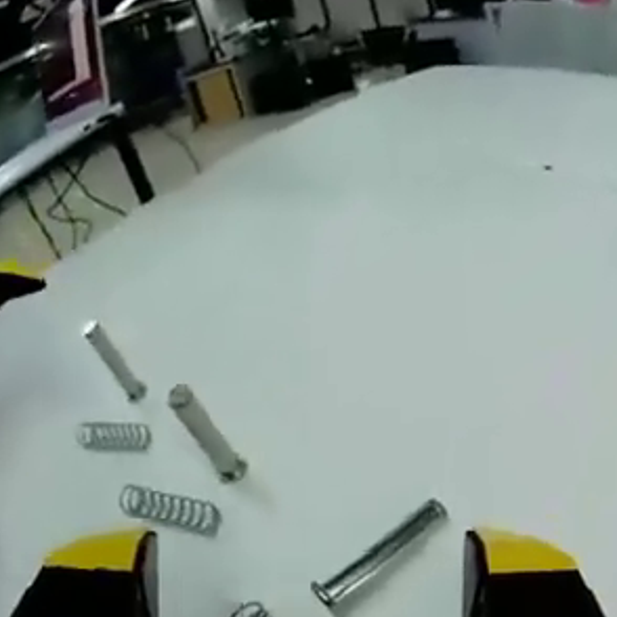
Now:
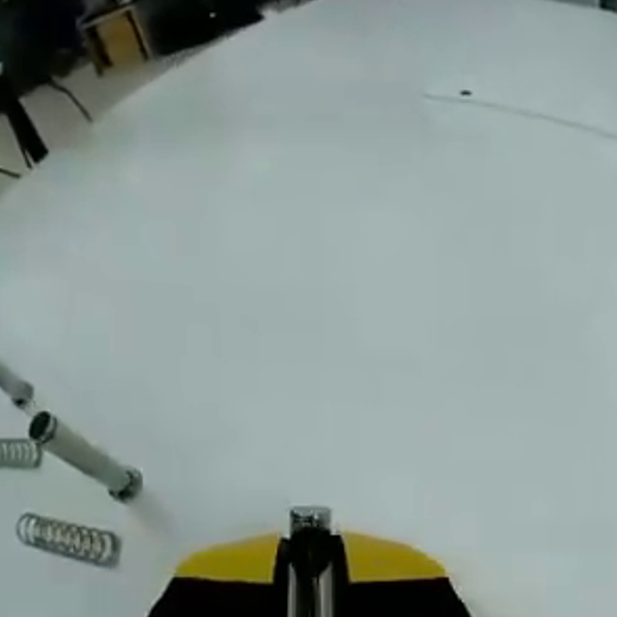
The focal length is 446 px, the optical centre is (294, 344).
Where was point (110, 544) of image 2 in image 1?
[211, 516]
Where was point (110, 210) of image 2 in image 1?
[227, 247]
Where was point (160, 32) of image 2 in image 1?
[257, 93]
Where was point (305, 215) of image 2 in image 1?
[408, 264]
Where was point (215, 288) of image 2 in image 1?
[327, 317]
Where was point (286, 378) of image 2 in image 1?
[388, 391]
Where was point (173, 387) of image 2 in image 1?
[285, 392]
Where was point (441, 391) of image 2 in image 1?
[519, 407]
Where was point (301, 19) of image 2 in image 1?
[398, 92]
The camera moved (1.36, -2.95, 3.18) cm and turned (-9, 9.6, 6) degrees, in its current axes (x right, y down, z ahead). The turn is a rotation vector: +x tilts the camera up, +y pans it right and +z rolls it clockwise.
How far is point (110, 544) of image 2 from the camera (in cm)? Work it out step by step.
Same point in image 1: (211, 516)
Lens distortion: too large to triangulate
Estimated depth: about 15.7 cm
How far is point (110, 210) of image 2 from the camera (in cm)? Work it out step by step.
Same point in image 1: (227, 247)
Lens distortion: too large to triangulate
Estimated depth: about 33.9 cm
